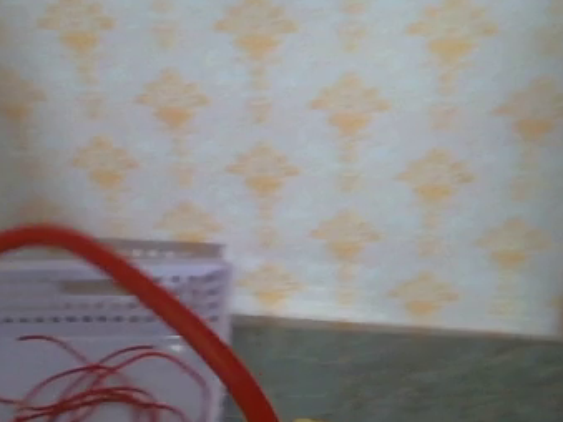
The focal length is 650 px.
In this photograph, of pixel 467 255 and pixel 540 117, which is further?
pixel 467 255

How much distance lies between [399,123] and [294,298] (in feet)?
0.674

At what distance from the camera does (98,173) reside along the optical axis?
57.7 centimetres

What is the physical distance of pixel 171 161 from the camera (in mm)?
559

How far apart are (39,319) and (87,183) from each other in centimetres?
13.7

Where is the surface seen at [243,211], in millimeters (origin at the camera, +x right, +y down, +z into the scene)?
(-34, 1, 577)

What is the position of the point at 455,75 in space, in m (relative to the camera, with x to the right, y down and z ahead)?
(0.130, -0.101, 0.480)

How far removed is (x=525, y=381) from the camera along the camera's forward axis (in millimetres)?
551

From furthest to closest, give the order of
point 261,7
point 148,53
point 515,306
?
point 515,306
point 148,53
point 261,7

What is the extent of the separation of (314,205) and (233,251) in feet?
0.309

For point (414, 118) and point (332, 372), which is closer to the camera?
point (414, 118)

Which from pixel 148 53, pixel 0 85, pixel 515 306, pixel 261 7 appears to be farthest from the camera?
pixel 515 306

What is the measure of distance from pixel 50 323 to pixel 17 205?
0.115 metres

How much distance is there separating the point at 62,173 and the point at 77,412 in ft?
0.679

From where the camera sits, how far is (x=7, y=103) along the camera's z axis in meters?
0.551

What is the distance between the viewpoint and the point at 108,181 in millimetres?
581

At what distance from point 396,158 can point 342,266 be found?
0.120 m

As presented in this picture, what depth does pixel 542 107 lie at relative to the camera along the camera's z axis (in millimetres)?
483

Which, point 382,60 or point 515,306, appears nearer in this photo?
point 382,60

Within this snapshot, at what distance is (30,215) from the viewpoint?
61.4 cm

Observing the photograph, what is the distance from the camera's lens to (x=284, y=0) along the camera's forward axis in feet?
1.537

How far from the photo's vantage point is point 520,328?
1.966 feet

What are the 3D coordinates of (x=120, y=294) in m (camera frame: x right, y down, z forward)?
(-0.145, 0.076, 0.589)
